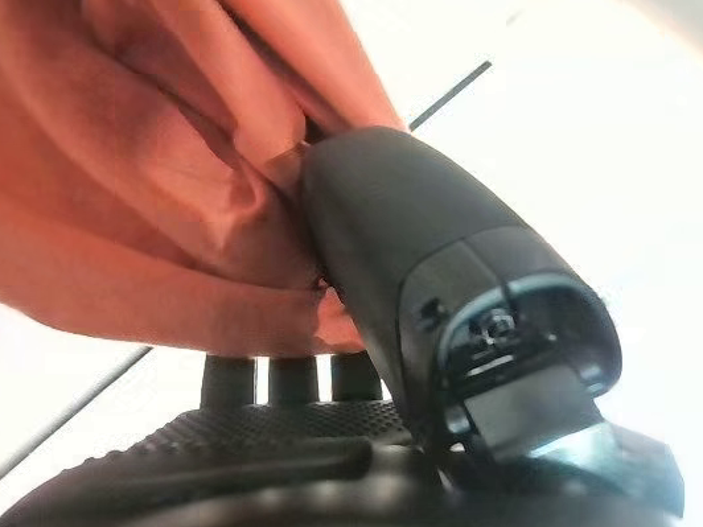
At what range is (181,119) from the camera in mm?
97

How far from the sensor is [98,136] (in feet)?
0.307

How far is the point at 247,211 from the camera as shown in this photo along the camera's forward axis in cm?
9.6

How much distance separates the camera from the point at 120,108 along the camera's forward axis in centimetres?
9.5

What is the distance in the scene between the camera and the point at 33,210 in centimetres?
9.9

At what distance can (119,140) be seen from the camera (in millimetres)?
94

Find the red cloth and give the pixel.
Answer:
(103,185)
